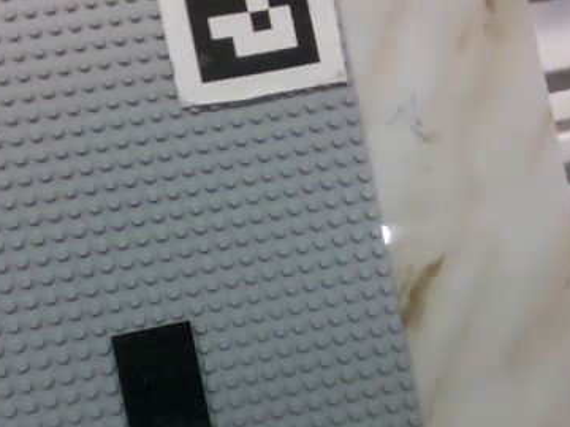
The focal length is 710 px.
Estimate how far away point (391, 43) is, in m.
0.298
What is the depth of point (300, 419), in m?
0.289
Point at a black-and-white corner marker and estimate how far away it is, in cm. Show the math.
Pixel: (255, 46)
Endpoints: (170, 53), (338, 31)
Apparent span = sqrt((338 - 170)^2 + (53 - 31)^2) = 169 px
Actual span: about 6.9 cm
Distance from the camera = focal length * actual span / apparent span = 710 * 6.9 / 169 = 29.0 cm
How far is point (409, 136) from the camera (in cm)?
29.8
